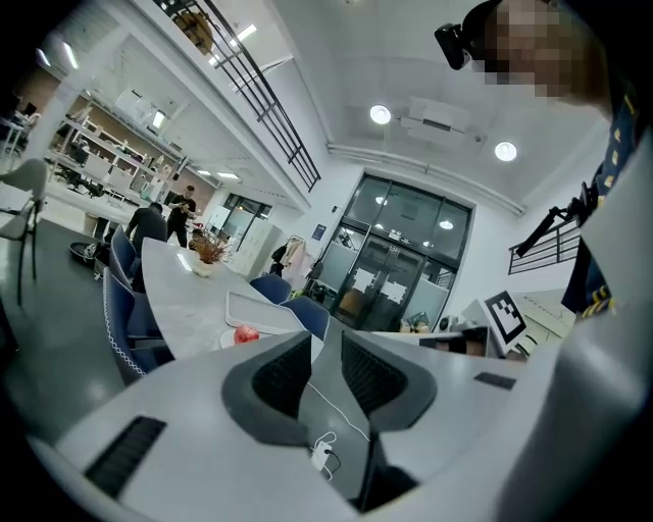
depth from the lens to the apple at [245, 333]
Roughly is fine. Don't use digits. forty-one centimetres
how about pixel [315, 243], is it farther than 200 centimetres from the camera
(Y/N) Y
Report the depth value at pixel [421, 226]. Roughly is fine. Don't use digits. three hundred eighty-two centimetres
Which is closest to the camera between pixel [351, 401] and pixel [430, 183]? pixel [351, 401]
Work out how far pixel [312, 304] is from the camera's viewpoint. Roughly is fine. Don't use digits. one hundred thirteen centimetres
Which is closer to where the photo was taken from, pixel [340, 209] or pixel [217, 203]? pixel [340, 209]
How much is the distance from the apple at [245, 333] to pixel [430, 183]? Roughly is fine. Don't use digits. five hundred nine centimetres
